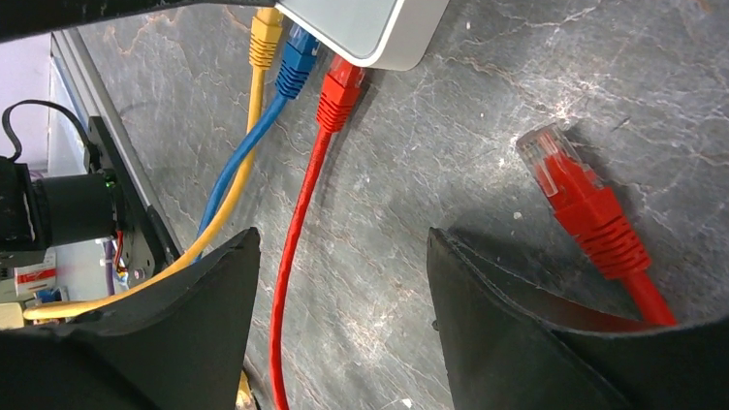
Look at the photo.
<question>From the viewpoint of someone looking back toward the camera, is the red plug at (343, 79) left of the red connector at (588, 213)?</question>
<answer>no</answer>
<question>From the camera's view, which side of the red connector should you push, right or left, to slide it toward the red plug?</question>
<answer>right</answer>
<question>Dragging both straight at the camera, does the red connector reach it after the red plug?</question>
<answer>no</answer>
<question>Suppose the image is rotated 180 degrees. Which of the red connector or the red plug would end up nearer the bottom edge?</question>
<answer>the red plug</answer>
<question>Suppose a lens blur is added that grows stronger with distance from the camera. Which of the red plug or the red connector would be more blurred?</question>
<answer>the red plug</answer>
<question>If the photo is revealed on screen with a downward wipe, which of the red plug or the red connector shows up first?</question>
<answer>the red plug</answer>
